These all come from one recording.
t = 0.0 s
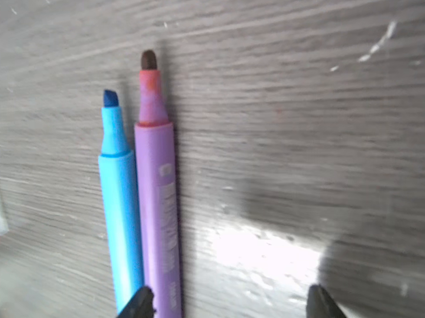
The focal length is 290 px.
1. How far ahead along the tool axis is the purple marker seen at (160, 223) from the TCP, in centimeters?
2.9
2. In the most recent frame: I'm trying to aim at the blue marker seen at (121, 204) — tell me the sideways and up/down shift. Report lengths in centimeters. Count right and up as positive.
(-4.5, +0.8)
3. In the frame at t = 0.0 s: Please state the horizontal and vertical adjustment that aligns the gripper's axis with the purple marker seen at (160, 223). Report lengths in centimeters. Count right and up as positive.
(-2.8, +0.4)
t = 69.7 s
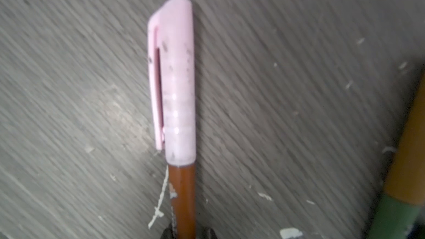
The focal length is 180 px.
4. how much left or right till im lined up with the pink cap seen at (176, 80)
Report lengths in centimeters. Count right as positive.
-0.5
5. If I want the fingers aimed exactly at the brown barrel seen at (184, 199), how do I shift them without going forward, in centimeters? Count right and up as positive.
(-0.2, +2.7)
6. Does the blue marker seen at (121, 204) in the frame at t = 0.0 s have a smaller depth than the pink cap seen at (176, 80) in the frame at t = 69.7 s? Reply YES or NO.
NO
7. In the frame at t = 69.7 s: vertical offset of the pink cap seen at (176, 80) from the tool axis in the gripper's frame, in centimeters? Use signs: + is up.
+7.2
